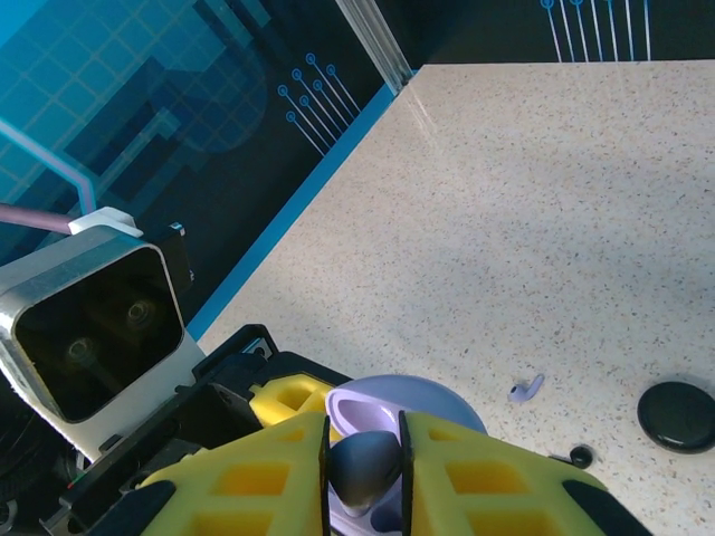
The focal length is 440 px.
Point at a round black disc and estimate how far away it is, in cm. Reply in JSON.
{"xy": [676, 412], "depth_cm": 30.0}
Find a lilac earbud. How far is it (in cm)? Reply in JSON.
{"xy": [520, 393], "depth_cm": 37.4}
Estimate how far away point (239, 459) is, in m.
0.070
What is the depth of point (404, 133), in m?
0.692
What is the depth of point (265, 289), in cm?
66.7
